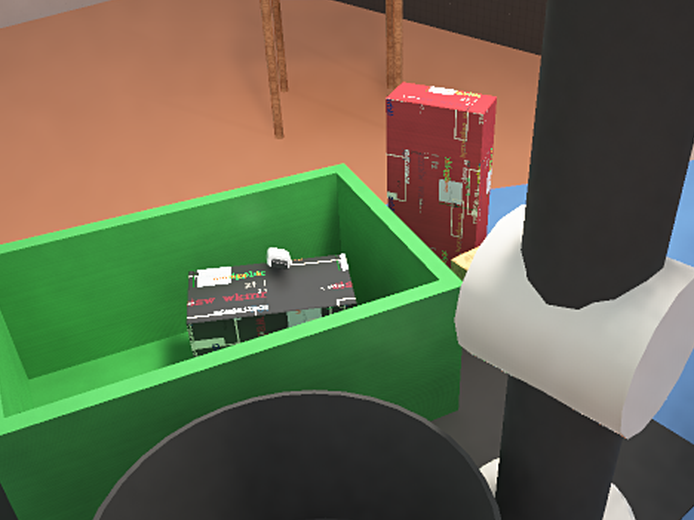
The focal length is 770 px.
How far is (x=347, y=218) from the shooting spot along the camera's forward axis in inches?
25.95

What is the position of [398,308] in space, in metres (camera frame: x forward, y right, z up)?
(0.500, 0.034, -0.032)

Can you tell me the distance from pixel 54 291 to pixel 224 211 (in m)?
0.141

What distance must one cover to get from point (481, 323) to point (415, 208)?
0.348 meters

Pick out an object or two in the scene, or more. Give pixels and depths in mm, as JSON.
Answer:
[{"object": "box", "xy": [441, 165], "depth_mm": 664}]

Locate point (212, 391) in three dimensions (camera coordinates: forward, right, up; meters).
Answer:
(0.470, -0.080, -0.080)

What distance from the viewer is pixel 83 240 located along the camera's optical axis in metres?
0.592

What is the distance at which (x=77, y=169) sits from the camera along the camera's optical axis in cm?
235.0

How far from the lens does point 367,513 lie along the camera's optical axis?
1.614 feet

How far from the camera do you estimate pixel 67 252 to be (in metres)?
0.592

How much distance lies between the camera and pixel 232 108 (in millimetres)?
2682

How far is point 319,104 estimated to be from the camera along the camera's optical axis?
8.826 ft

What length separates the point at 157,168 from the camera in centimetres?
233.9
